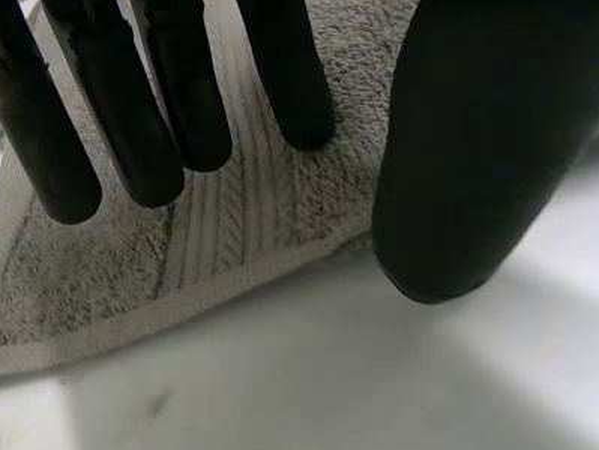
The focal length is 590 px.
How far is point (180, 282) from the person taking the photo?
133 mm

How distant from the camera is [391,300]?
116 mm

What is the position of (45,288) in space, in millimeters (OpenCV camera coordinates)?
(-64, 16, 144)

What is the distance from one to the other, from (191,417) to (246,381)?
0.48 inches

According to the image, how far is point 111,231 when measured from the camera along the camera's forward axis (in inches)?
5.99

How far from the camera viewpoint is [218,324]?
0.122 metres

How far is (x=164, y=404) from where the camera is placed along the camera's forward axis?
11.2 cm

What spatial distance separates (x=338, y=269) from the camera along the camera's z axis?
0.404ft

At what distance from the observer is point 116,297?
0.136 metres

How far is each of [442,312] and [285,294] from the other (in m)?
0.031

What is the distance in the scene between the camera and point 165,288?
0.439ft

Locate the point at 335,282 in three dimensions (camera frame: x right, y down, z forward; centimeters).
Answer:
(0.7, 1.2, 12.2)

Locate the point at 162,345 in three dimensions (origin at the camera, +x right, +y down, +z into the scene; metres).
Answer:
(-0.029, 0.026, 0.123)

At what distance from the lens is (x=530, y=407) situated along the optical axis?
0.095 meters
